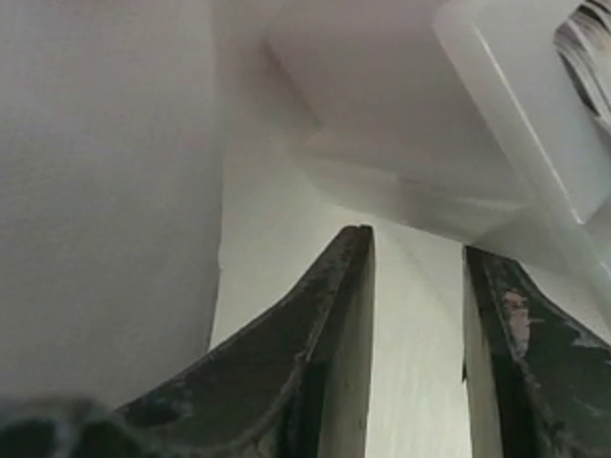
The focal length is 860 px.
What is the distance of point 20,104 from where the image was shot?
10.1 cm

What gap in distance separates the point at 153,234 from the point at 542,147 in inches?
2.14

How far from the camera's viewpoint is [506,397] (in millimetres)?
82

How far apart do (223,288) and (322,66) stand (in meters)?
0.047

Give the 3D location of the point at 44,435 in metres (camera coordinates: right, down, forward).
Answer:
(-0.010, 0.008, 0.036)

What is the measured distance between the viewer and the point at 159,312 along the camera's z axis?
0.124 m

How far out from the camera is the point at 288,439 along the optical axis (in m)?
0.067

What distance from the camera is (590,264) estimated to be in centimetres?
11.2

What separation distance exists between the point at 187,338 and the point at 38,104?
0.043 meters

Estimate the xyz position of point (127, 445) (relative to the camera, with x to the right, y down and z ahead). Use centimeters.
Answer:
(-0.8, 0.9, 4.1)

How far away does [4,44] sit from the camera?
3.90 inches

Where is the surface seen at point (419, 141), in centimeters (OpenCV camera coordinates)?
(1.8, -1.4, 13.5)

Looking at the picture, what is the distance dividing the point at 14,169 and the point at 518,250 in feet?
0.226

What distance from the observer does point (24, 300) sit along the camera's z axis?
0.342 feet

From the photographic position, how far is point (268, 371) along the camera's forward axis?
8.8 cm

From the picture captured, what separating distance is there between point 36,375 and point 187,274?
2.7cm

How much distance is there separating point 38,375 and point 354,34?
6.7 cm

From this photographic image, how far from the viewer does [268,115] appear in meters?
0.164
